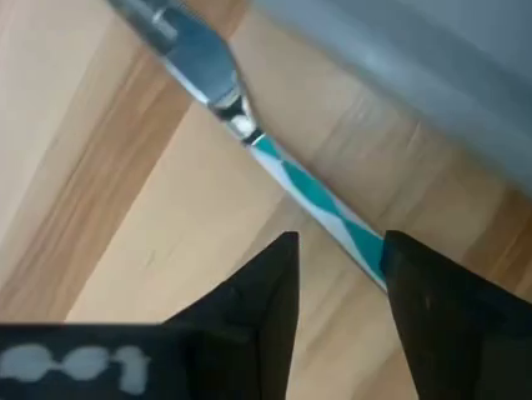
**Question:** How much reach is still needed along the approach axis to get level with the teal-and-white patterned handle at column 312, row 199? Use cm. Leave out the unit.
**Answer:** 1.3

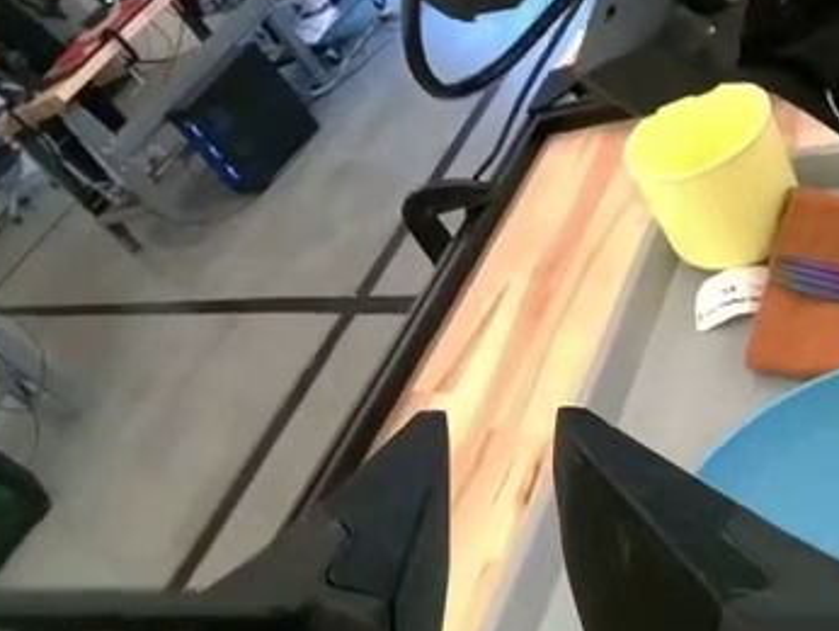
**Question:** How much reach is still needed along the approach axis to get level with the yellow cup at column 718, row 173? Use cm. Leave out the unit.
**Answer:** 34.1

